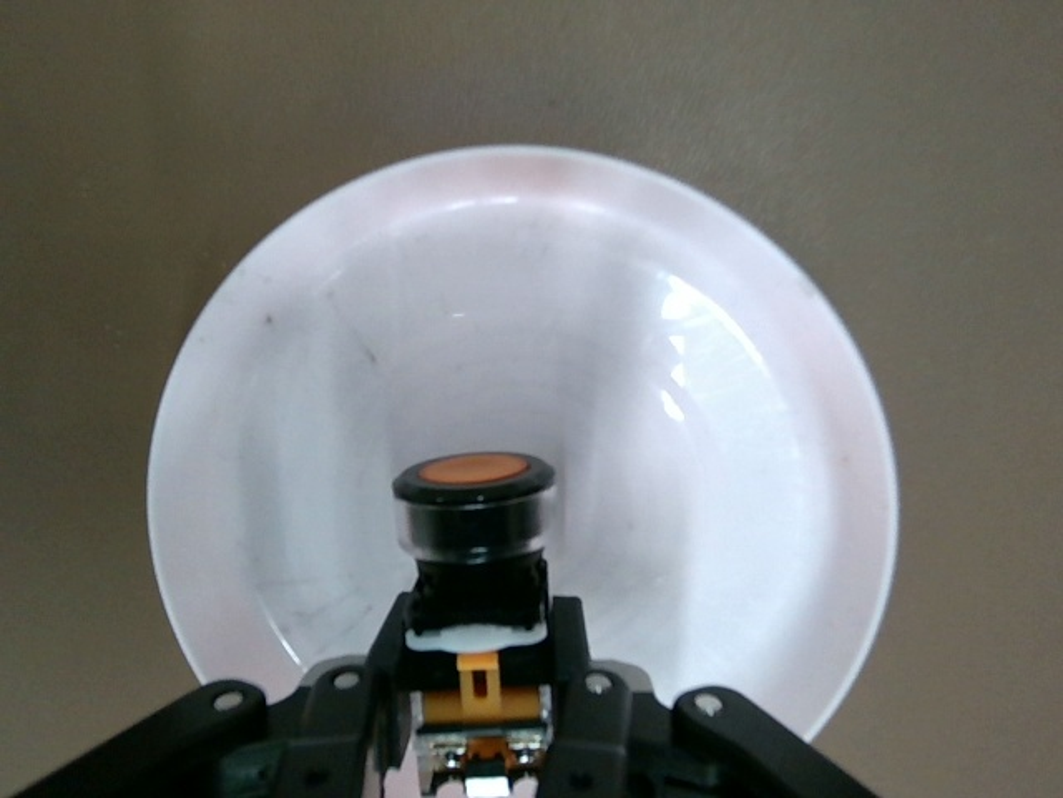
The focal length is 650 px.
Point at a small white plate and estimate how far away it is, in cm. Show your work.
Pixel: (562, 306)
Endpoints: (162, 406), (891, 458)
Apparent size = √((891 − 162)² + (458 − 406)²) = 731 px
Physical size ≈ 17.6 cm
Depth = focal length × physical size / apparent size = 650 × 17.6 / 731 = 15.6 cm
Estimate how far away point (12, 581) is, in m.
0.190
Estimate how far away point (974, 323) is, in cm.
16.3
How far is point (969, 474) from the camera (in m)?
0.170
